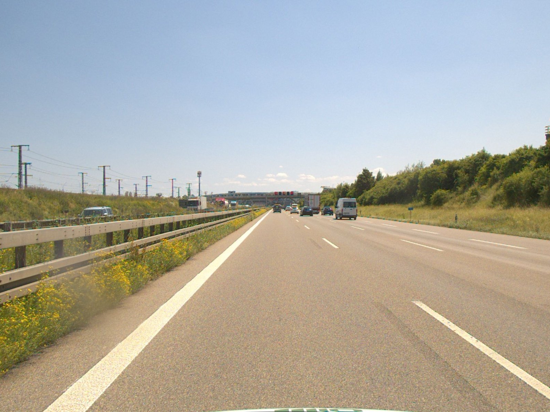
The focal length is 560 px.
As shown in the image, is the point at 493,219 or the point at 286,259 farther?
the point at 493,219

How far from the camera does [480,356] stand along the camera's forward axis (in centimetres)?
564

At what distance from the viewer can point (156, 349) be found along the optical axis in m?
6.01

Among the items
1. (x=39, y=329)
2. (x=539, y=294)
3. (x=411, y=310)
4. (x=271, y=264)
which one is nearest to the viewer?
(x=39, y=329)

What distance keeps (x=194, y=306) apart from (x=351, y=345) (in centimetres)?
322

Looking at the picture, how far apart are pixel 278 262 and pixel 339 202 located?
2167 inches

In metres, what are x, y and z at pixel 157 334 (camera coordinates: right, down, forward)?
(-1.41, 1.48, 6.72)

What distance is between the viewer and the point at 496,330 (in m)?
6.98

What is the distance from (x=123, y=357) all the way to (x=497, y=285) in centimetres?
795

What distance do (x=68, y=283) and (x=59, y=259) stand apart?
5.25ft

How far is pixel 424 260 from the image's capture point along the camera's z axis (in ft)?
53.1

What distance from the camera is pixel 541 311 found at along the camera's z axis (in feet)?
27.2

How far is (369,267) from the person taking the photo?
46.1 feet

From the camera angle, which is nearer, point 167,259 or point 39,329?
point 39,329

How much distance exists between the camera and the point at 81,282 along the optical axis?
8.37 metres

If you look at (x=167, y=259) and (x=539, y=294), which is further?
(x=167, y=259)

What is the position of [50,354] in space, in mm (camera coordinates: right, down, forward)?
(-2312, 1462, 5780)

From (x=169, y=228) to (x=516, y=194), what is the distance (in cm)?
4790

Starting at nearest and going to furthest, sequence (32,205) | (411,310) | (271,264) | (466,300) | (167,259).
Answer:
1. (411,310)
2. (466,300)
3. (167,259)
4. (271,264)
5. (32,205)

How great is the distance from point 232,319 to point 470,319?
3.30 meters

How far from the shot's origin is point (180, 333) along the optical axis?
6.70 m

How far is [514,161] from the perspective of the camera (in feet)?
211

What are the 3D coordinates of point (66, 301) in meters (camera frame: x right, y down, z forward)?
(-2.47, 1.08, 6.65)
